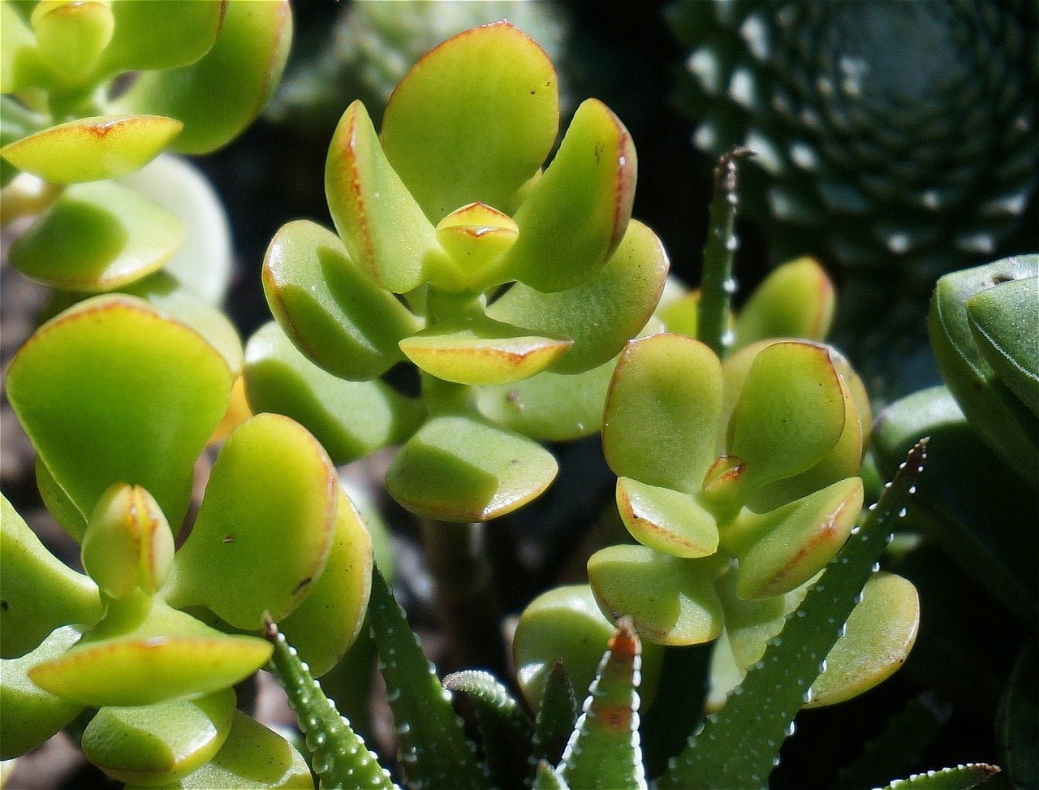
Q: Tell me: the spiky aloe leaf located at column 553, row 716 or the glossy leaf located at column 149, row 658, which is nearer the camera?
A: Closer: the glossy leaf
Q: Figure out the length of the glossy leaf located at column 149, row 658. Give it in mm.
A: 37 mm.
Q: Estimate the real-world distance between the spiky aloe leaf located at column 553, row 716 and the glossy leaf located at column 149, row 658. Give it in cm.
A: 8.0 cm
